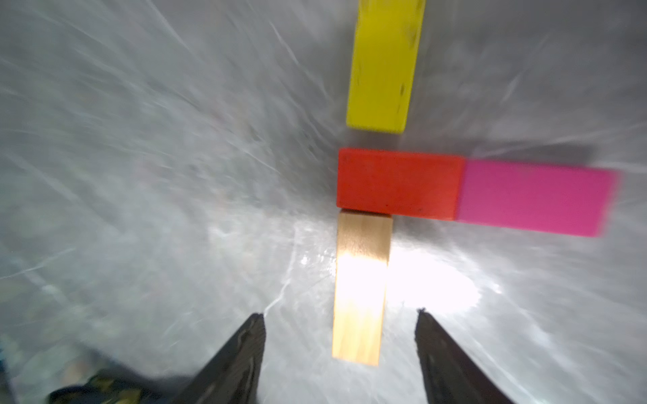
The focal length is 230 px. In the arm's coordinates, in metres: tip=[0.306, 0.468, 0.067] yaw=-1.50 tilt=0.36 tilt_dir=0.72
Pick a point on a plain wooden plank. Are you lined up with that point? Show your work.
Plain wooden plank: at (365, 230)
Spot straight below the gripper: (345, 282)
Offset right in the image ≈ 0.010 m
Offset up in the image ≈ 0.029 m
Image right, in the arm's axes = (cos(yaw), sin(yaw)) = (cos(-1.50), sin(-1.50)) = (0.071, -0.997)
Image up, in the arm's axes = (-sin(yaw), cos(yaw)) = (0.997, 0.071)
Move = offset right · image right + offset up · image up = 0.010 · (0.071, -0.997) + 0.029 · (0.997, 0.071) = (0.030, -0.008) m
New position = tip + move = (0.306, 0.468) + (0.030, -0.008) = (0.336, 0.460) m
Length of the move = √(0.030² + (-0.008)²) = 0.031 m
Lined up (within 0.02 m)? 0.031 ≥ 0.02, so no
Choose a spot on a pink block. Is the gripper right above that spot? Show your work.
Pink block: at (517, 195)
Spot straight below the gripper: (345, 282)
Offset right in the image ≈ 0.079 m
Offset up in the image ≈ 0.051 m
Image right, in the arm's axes = (cos(yaw), sin(yaw)) = (cos(-1.50), sin(-1.50)) = (0.071, -0.997)
Image up, in the arm's axes = (-sin(yaw), cos(yaw)) = (0.997, 0.071)
Move = offset right · image right + offset up · image up = 0.079 · (0.071, -0.997) + 0.051 · (0.997, 0.071) = (0.056, -0.075) m
New position = tip + move = (0.306, 0.468) + (0.056, -0.075) = (0.362, 0.393) m
Length of the move = √(0.056² + (-0.075)²) = 0.094 m
Lined up (within 0.02 m)? 0.094 ≥ 0.02, so no
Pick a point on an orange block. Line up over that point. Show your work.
Orange block: at (394, 182)
Spot straight below the gripper: (345, 282)
Offset right in the image ≈ 0.024 m
Offset up in the image ≈ 0.054 m
Image right, in the arm's axes = (cos(yaw), sin(yaw)) = (cos(-1.50), sin(-1.50)) = (0.071, -0.997)
Image up, in the arm's axes = (-sin(yaw), cos(yaw)) = (0.997, 0.071)
Move = offset right · image right + offset up · image up = 0.024 · (0.071, -0.997) + 0.054 · (0.997, 0.071) = (0.056, -0.020) m
New position = tip + move = (0.306, 0.468) + (0.056, -0.020) = (0.362, 0.448) m
Length of the move = √(0.056² + (-0.020)²) = 0.059 m
Lined up to begin with (within 0.02 m)? 0.059 ≥ 0.02, so no
